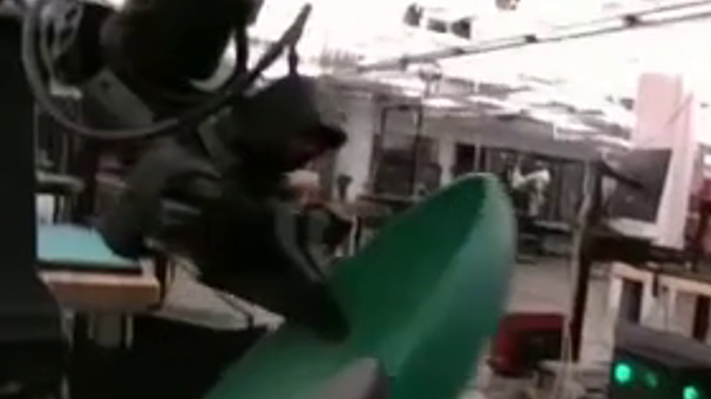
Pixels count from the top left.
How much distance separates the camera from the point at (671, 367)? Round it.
349 cm

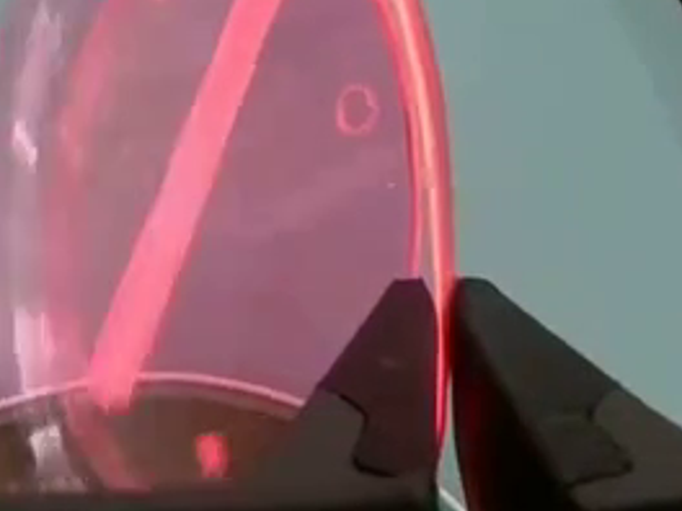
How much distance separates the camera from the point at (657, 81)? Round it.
35 cm

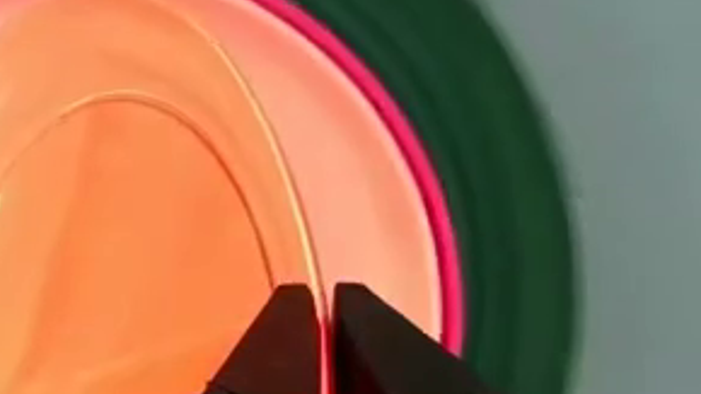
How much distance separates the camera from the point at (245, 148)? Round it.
20 cm

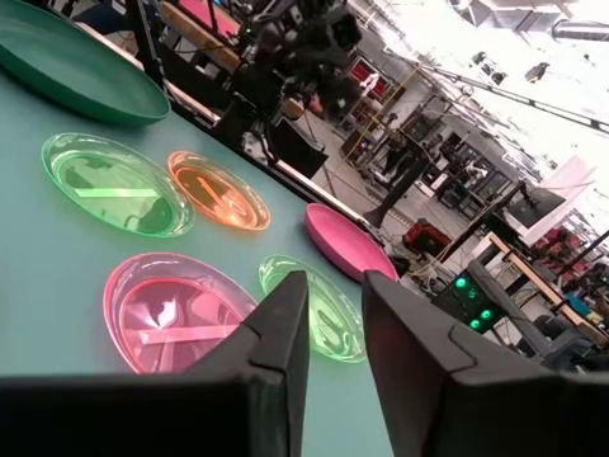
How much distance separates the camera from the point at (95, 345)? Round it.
26 cm

